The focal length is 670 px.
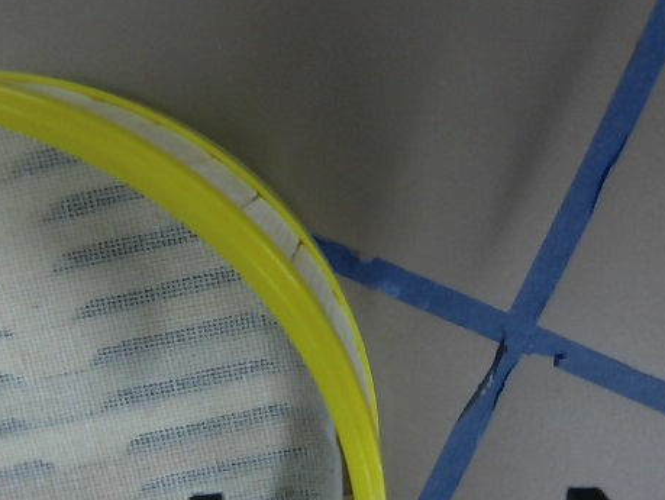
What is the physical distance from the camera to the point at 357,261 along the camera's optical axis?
20.6 centimetres

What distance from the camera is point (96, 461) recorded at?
19.7cm

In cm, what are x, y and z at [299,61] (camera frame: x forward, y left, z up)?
(19.6, 1.0, 5.5)

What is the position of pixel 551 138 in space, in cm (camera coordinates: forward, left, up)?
(19.7, -6.5, 3.3)

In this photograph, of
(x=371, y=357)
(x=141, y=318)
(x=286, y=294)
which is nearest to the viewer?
(x=286, y=294)

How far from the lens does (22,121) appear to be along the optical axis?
0.484ft

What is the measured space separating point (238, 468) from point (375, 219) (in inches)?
3.32

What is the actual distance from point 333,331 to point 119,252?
6.9 cm

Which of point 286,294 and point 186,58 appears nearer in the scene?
point 286,294

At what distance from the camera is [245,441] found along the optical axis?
19.4 cm

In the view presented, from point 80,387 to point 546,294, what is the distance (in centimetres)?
14.1

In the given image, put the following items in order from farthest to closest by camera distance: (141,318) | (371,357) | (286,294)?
(371,357), (141,318), (286,294)

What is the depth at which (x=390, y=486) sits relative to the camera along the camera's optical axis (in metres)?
0.22

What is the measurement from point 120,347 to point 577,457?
147mm

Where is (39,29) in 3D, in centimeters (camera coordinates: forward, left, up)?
(19.7, 8.5, 6.4)

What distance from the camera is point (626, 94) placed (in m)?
0.19

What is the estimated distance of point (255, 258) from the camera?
0.488 feet

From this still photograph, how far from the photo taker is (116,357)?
191 mm

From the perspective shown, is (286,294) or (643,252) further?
(643,252)

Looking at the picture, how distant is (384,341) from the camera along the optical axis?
21.0cm

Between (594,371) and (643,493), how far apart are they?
4.6cm

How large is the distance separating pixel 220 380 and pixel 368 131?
8.4 centimetres

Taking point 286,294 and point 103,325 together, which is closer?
point 286,294
